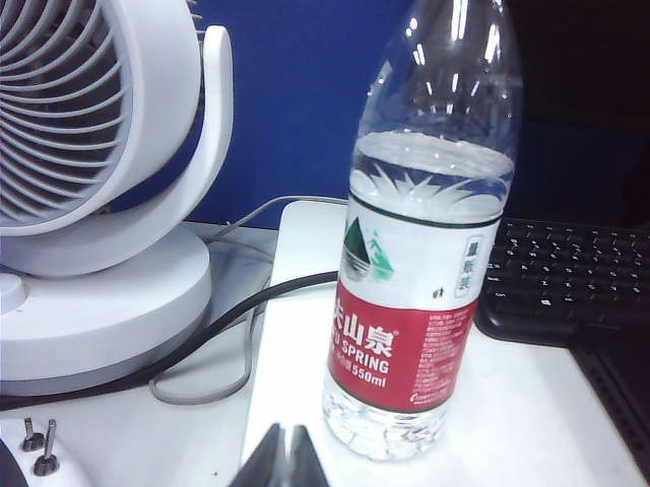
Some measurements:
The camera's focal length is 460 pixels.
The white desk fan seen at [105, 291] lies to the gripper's left.
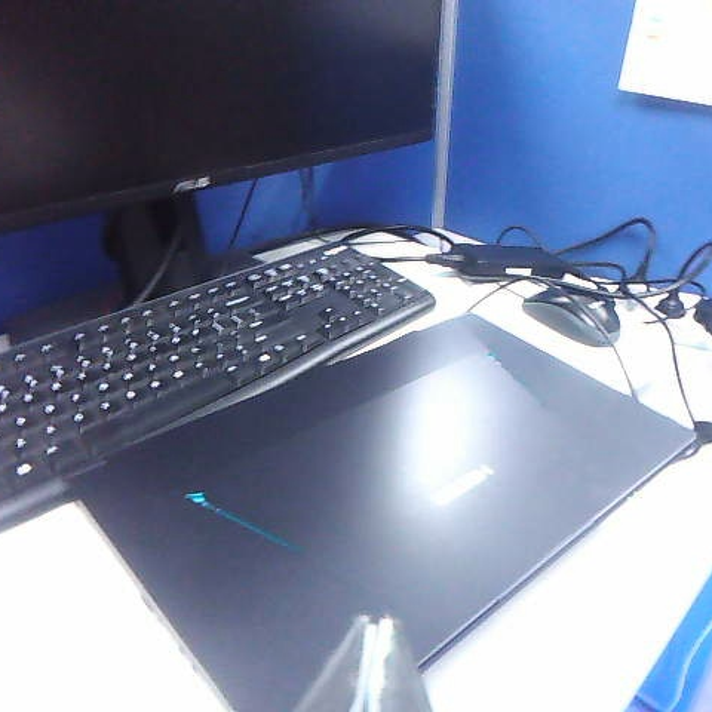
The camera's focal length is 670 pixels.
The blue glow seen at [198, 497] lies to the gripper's left.
